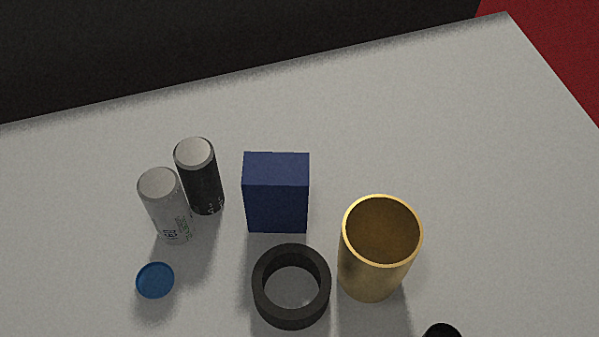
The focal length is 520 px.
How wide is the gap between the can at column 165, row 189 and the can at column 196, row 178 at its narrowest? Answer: 0.008m
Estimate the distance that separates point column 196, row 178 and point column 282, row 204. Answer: 0.118m
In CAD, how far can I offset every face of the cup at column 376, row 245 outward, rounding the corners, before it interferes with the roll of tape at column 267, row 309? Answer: 0.012m
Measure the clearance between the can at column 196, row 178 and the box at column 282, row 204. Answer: 0.039m
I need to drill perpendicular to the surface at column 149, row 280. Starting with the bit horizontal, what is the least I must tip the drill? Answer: 90 deg
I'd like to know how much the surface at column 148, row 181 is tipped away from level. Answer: 0 deg
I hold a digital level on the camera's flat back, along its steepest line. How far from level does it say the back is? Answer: 33 deg
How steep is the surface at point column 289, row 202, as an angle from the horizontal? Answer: 90 deg
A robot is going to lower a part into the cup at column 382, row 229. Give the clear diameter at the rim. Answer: 0.087m
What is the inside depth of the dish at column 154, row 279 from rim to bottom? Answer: 0.007m
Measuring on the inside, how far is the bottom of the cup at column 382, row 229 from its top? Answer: 0.136m
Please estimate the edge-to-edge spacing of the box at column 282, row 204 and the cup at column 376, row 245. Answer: 0.057m
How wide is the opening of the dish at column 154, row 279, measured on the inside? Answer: 0.050m
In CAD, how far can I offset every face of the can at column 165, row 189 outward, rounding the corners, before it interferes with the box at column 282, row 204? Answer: 0.077m
